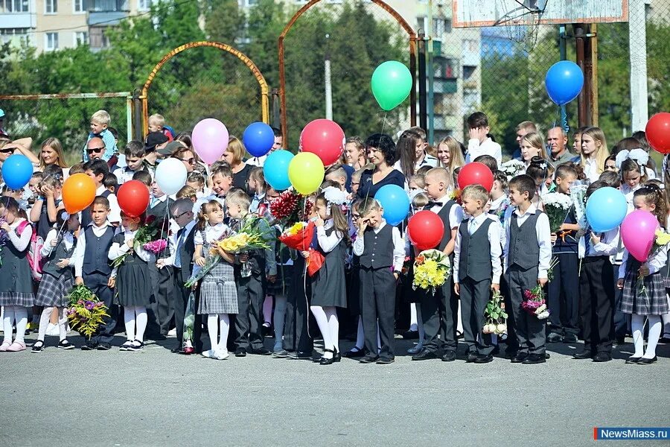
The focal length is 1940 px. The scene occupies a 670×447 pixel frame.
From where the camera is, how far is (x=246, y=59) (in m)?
26.5

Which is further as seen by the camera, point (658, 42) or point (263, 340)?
point (658, 42)

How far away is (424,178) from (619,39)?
182ft

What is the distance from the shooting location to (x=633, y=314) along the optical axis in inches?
686

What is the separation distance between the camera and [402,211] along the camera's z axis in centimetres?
1841

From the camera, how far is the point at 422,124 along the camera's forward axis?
2511cm

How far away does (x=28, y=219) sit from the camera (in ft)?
68.6

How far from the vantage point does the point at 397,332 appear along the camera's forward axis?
837 inches

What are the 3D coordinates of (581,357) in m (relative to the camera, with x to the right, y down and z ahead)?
(2.25, 1.22, 17.79)

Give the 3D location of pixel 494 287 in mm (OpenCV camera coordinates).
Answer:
(1440, 574, 17530)

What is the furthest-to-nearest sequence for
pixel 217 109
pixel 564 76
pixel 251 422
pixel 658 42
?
pixel 217 109 → pixel 658 42 → pixel 564 76 → pixel 251 422

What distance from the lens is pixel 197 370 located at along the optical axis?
17.5 metres

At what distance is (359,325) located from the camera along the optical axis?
62.1ft

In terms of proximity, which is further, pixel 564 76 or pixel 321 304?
pixel 564 76

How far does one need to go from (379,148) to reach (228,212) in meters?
1.72

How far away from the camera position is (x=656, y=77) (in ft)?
198

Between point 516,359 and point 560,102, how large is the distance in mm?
5300

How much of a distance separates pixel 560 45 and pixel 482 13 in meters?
1.46

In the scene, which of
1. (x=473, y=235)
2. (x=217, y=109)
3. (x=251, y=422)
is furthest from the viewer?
(x=217, y=109)

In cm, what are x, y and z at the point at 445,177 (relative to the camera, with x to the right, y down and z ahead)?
(105, -44, 1853)

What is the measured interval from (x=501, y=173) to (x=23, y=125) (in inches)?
1068

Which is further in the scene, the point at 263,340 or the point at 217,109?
the point at 217,109

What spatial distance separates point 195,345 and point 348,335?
7.41 feet
